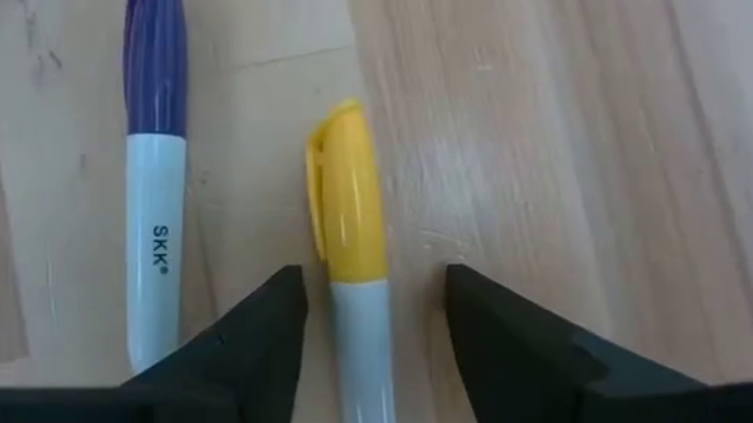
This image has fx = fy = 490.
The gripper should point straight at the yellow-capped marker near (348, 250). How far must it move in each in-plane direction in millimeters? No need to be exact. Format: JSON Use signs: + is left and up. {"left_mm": 7, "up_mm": 16}
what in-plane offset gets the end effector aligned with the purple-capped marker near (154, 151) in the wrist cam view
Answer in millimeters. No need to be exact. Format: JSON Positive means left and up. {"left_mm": 41, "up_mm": 34}
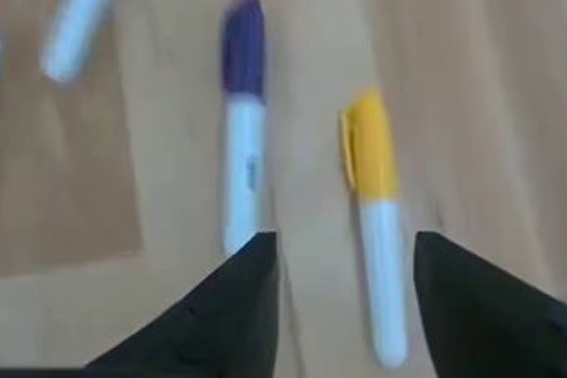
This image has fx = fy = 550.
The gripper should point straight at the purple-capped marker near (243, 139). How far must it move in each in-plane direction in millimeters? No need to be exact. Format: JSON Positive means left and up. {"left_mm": 27, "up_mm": 0}
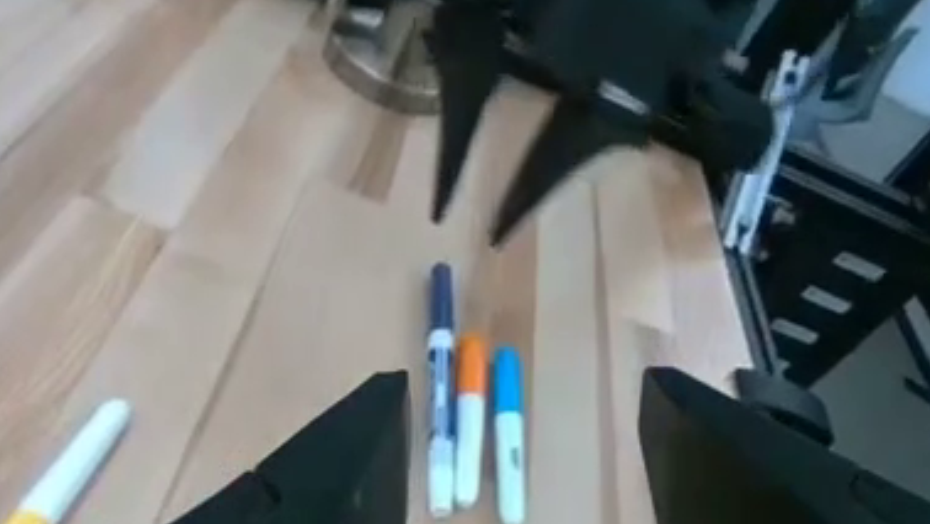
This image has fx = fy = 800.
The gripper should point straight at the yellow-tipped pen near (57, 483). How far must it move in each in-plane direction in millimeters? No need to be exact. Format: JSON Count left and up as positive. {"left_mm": 135, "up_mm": -90}
